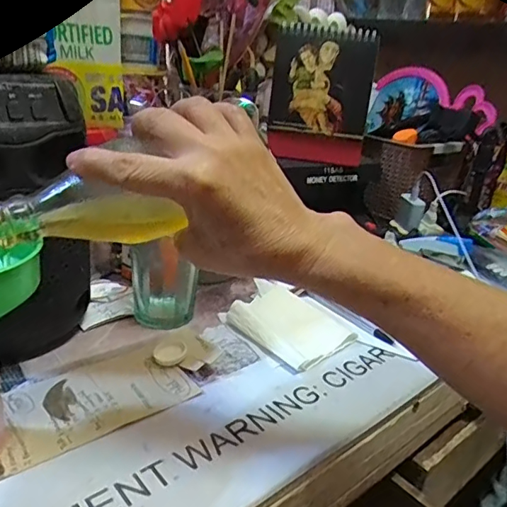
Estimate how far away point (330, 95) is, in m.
0.630
